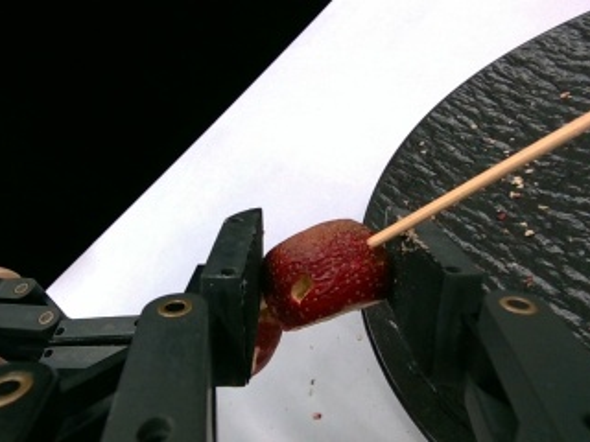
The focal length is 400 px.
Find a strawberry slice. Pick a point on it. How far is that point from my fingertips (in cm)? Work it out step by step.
Where the fingertips would meet: at (329, 244), depth ≈ 11.2 cm
Strawberry slice: at (323, 273), depth ≈ 9.0 cm
Ahead = object depth − fingertip depth = 9.0 − 11.2 = -2.2 cm
Right of the fingertips ≈ -0.3 cm
Down from the fingertips ≈ 0.5 cm
Straight-line distance = √(ahead² + right² + down²) = √((-2.2)² + (-0.3)² + 0.5²) = 2.3 cm
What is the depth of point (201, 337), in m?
0.062
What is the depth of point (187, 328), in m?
0.064
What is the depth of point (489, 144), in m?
0.174
